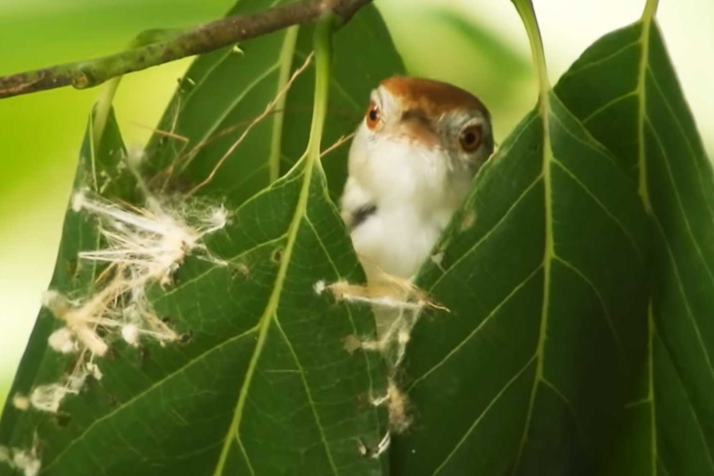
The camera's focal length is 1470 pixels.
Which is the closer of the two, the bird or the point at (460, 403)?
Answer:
point at (460, 403)
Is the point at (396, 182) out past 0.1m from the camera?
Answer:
Yes.
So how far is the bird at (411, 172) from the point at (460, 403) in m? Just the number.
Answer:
0.045
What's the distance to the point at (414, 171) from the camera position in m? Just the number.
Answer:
0.217
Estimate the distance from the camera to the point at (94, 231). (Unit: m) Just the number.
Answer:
0.202
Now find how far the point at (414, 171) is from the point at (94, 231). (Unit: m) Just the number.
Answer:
0.049
